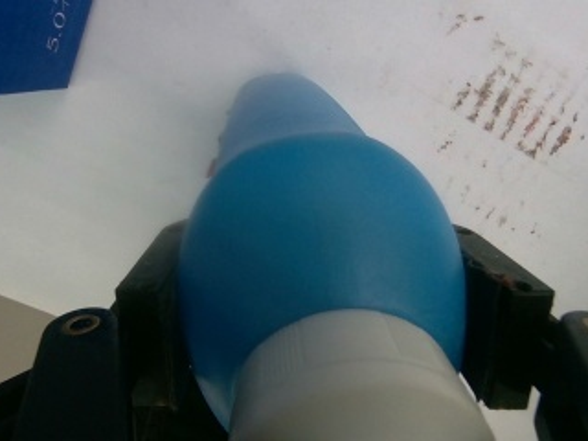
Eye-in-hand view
### Which one's further back, the surface at (219, 256) or the white cap at (355, 386)?
The surface at (219, 256).

### Camera-wise, the surface at (548, 149) or the blue bottle at (318, 228), which is closer?
The blue bottle at (318, 228).

### Tell me: the surface at (302, 294) or the surface at (548, 122), which is nearer the camera?
The surface at (302, 294).

### How far into the scene is the surface at (30, 248), counting from the camera?
22.8 cm.

